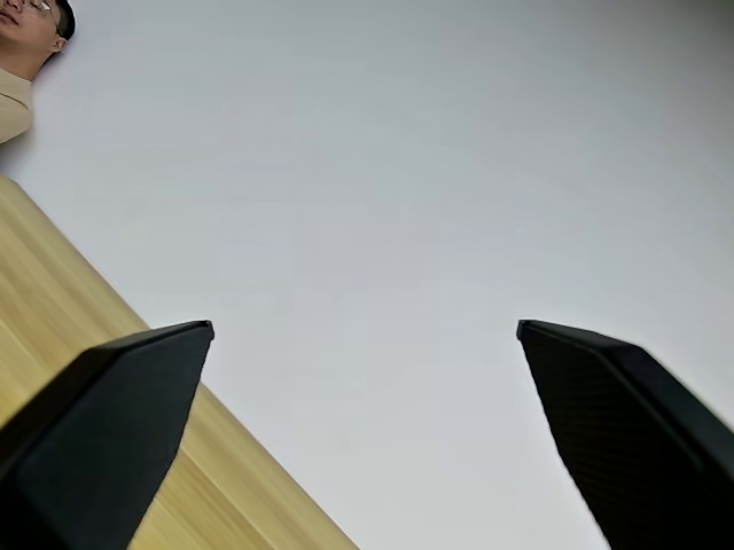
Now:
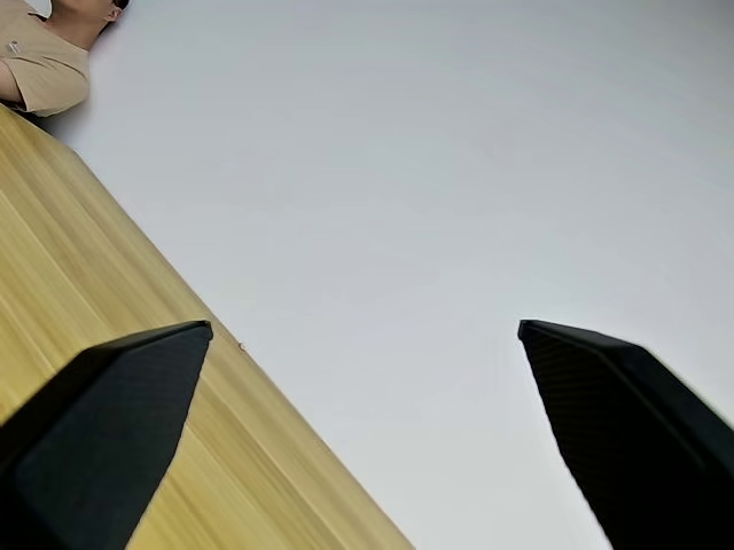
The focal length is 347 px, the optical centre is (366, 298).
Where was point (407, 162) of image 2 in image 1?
[358, 186]
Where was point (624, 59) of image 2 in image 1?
[554, 87]
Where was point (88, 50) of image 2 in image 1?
[32, 81]
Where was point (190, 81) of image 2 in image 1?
[138, 111]
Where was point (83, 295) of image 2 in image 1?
[18, 336]
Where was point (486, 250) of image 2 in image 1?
[437, 269]
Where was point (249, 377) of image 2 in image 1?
[204, 409]
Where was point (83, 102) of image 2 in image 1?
[25, 133]
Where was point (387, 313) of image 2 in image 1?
[344, 335]
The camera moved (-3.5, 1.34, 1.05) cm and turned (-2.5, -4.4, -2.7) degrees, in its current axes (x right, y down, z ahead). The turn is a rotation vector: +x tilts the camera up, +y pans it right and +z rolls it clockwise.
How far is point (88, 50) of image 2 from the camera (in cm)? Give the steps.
Match in image 1: (32, 81)
Lens distortion: too large to triangulate
Estimated depth ≈ 89.4 cm
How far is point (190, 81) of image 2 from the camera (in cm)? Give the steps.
Match in image 1: (138, 111)
Lens distortion: small
Without the rotation = (138, 111) rotated by (2.5, 4.4, 2.7) degrees = (178, 90)
Disparity in x = 178 - 190 = -12 px
Pixels from centre = 178 - 366 = -188 px
Depth = (focal length * move right - pixels from centre * move ahead) / disparity = (347 * (-3.5) - (-188) * 1.05) / (-12) = (-1214.5 - (-197.4)) / (-12) = -1017.1 / (-12) = 84.8 cm
